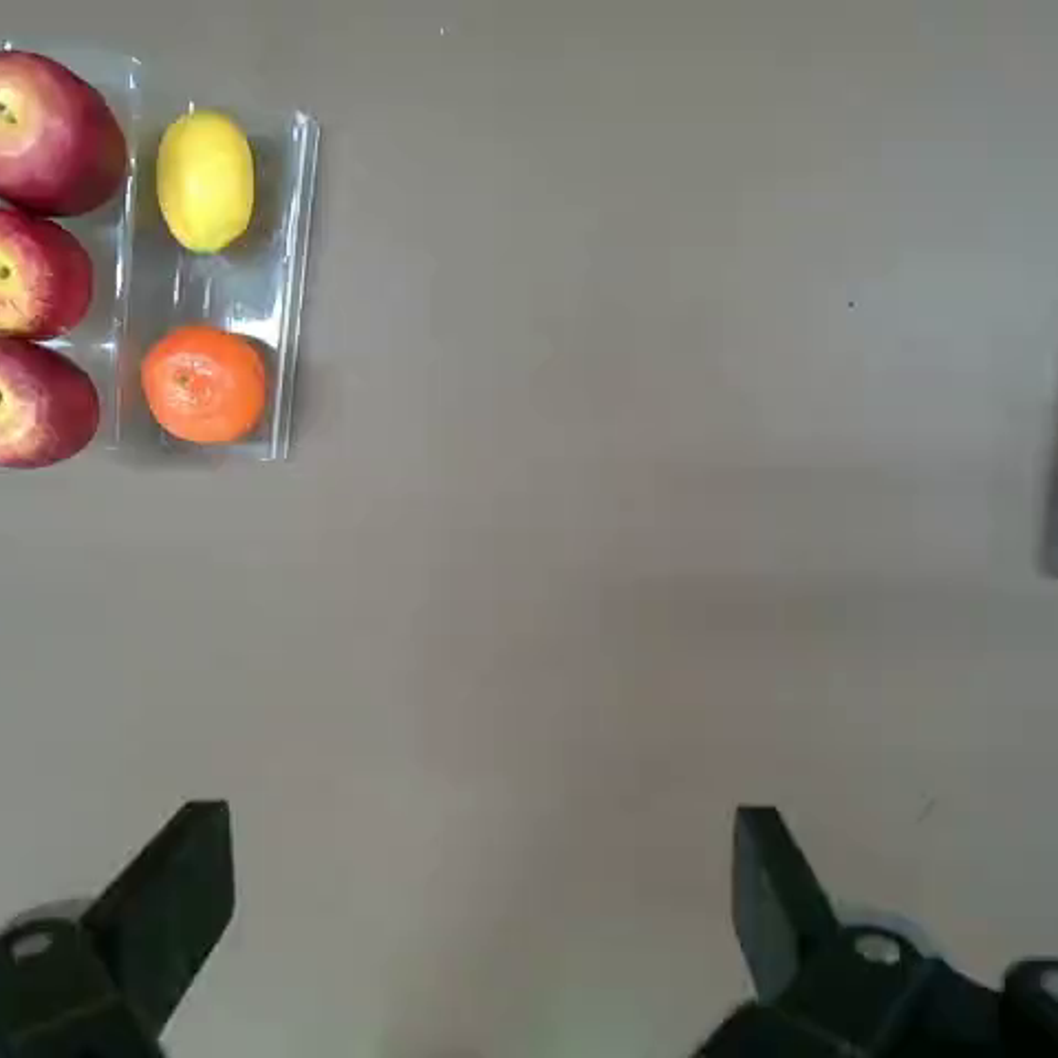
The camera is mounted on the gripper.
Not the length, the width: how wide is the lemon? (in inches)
The width across the lemon works out to 2.3 inches.
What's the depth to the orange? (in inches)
The orange sits 20.6 inches from the camera.
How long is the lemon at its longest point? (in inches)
The overall length of the lemon works out to 3.2 inches.
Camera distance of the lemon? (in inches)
Relative to the camera, the lemon sits at a depth of 19.7 inches.
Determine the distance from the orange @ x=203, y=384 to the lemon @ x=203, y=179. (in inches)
Measured in 3D, the distance from the orange to the lemon is 4.7 inches.
